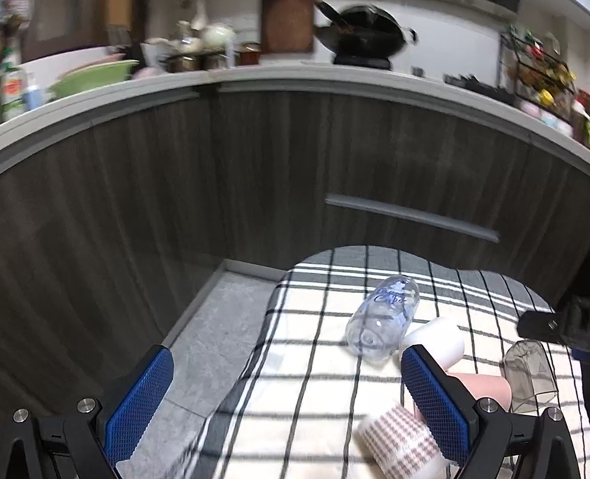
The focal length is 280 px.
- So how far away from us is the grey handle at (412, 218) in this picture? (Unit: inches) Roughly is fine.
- Approximately 31 inches.
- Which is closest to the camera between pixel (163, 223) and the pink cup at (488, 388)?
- The pink cup at (488, 388).
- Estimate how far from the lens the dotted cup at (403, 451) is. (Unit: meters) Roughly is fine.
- Approximately 0.17 meters.
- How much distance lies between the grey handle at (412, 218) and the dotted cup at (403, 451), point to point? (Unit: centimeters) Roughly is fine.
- Approximately 71 centimeters.
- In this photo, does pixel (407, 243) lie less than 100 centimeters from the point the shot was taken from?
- Yes.
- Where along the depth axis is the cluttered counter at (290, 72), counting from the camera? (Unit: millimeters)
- Approximately 639 millimeters.
